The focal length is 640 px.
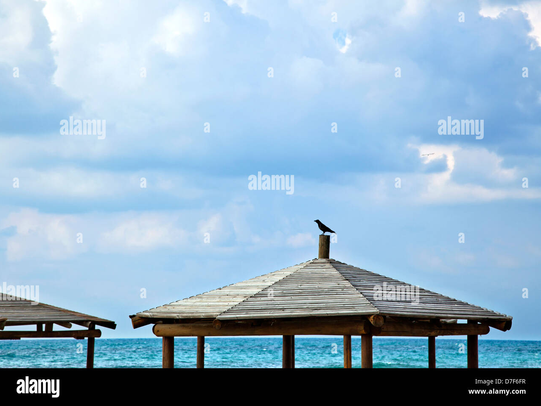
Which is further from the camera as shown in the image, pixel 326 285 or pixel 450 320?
pixel 450 320

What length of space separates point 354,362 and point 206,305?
3234cm

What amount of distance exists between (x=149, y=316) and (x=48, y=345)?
58957 mm

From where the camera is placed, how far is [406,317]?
1096 cm

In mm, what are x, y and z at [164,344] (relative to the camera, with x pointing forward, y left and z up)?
(12736, 2094, -2799)

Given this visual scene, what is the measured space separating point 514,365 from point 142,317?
174 ft

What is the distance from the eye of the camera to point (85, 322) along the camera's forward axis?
48.5ft

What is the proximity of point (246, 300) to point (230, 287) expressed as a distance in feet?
4.78

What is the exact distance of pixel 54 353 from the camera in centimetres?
5905

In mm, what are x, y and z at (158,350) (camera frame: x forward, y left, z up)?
(65196, 11323, -14931)

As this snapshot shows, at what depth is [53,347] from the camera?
6483cm

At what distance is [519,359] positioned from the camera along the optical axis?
61879 mm

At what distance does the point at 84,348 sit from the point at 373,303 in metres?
63.0

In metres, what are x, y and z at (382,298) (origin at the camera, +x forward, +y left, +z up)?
(11.55, -2.02, -1.72)

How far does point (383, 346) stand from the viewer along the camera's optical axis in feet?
228

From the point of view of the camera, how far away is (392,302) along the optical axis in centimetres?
1139

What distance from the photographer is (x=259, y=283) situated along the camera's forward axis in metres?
12.8

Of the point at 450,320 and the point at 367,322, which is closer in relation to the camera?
the point at 367,322
